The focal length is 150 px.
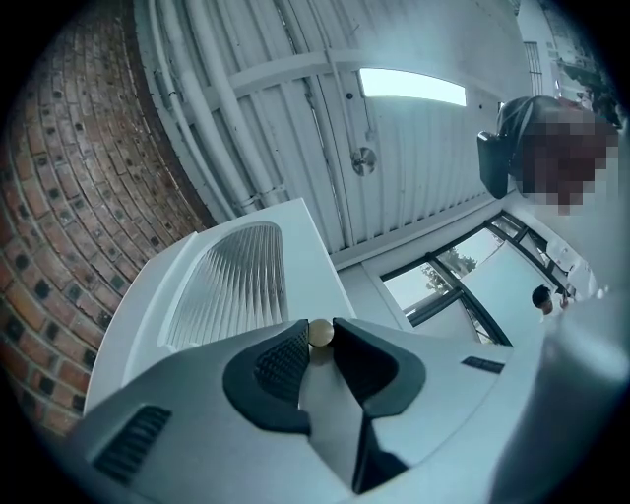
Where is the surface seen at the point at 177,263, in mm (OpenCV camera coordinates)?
(-285, 29, 245)

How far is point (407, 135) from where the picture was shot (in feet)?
3.739

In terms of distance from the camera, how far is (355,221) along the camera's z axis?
1.670m

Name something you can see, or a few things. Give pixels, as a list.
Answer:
- small round knob (321, 331)
- cabinet door (236, 275)

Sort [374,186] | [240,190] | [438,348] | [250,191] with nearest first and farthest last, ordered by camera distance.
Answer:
[438,348] → [240,190] → [250,191] → [374,186]

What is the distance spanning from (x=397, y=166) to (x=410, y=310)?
1.602 meters

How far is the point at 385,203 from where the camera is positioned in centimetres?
159.5

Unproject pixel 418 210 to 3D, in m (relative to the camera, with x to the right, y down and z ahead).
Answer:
(1.404, -0.530, 1.743)

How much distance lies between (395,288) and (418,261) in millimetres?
569

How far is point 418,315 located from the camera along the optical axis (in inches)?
53.55

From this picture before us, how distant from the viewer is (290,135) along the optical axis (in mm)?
1027

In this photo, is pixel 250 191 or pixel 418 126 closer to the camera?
pixel 250 191

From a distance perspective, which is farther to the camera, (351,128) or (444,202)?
(444,202)

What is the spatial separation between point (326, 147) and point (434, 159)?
53.48 inches

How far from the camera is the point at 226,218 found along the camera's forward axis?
3.222 ft

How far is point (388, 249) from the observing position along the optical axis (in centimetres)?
175.1

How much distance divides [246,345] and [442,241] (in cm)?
260.3

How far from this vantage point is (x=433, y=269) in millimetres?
1720
